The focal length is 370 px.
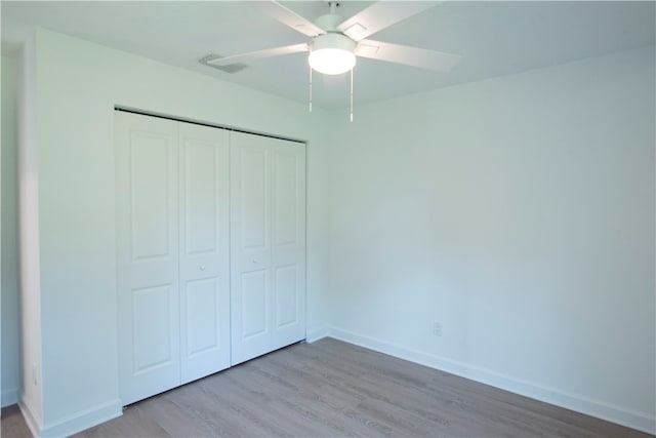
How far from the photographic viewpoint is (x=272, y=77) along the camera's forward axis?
2955 mm

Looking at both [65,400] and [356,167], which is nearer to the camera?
[65,400]

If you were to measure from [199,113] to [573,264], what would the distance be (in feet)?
9.81

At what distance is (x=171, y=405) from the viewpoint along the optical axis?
8.62 ft

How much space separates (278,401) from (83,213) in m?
1.84

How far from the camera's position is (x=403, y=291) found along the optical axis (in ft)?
11.5

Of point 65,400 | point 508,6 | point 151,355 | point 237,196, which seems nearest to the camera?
point 508,6

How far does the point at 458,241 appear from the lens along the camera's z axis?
10.3 feet

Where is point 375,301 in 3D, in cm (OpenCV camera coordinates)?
(48, 82, 371)

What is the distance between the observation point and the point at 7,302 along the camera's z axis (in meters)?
2.62

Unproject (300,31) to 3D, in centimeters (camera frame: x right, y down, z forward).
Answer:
(-12, -81, 159)

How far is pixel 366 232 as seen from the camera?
3770 mm

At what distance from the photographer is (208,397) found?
9.02 ft

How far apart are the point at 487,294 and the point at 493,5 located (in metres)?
2.09

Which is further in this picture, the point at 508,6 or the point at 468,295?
the point at 468,295

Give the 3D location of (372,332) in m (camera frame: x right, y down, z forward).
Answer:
(0.45, 1.15, 3.74)

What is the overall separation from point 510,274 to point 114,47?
3262 millimetres

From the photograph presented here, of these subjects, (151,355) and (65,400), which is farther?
(151,355)

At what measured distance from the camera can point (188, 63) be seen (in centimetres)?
268

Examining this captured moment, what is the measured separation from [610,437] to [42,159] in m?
3.84

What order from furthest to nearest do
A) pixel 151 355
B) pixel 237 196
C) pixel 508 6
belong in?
pixel 237 196 > pixel 151 355 > pixel 508 6

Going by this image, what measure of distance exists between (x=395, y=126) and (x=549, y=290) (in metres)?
1.90

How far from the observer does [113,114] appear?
2443mm
